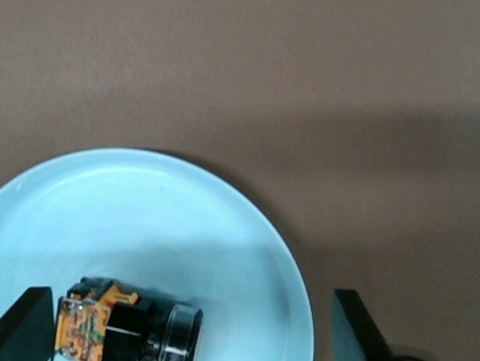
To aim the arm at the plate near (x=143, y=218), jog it 3.0 centimetres to the left and 1.3 centimetres up.
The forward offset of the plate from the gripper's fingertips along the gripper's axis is 7.8 centimetres.
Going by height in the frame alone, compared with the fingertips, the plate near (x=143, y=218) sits higher.
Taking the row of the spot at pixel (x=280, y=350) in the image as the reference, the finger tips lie above it.
